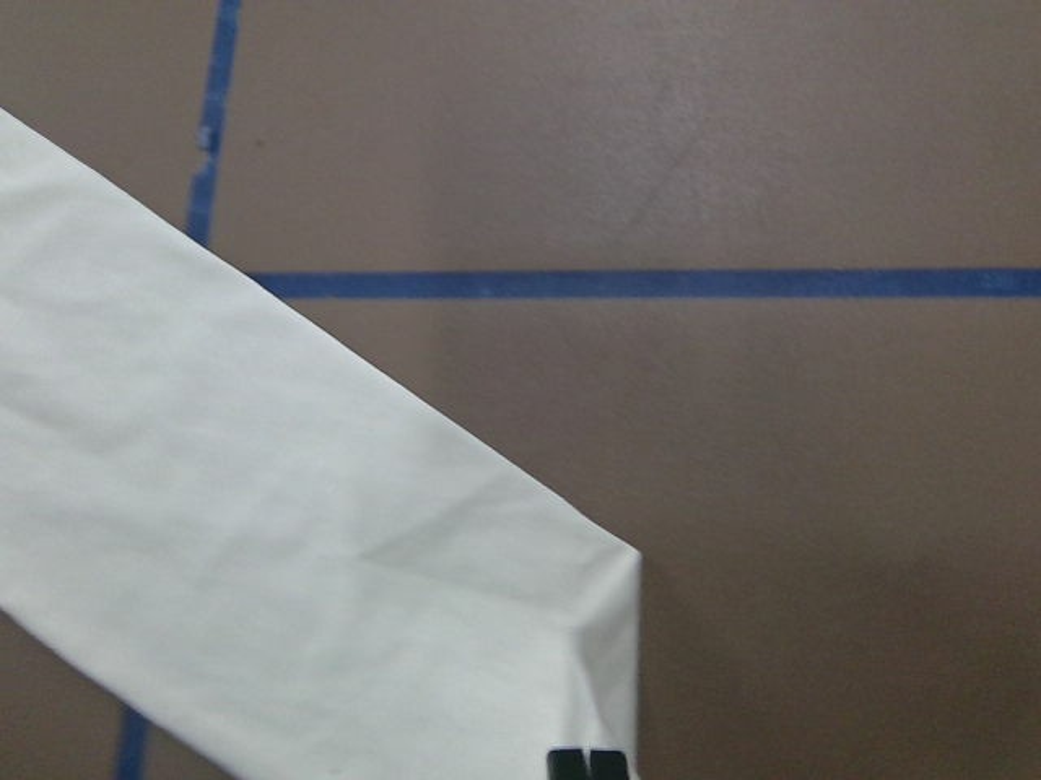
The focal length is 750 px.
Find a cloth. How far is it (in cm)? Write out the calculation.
Position in the image: (251, 535)
Edge pixels: (129, 701), (366, 364)
Size in the image = sqrt((366 - 129)^2 + (701 - 364)^2) = 412 px
Actual size: about 13.6 cm
Depth = focal length * actual size / size in the image = 750 * 13.6 / 412 = 24.8 cm
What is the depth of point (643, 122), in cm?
27.2
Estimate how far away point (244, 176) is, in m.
0.288
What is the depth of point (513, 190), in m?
0.273
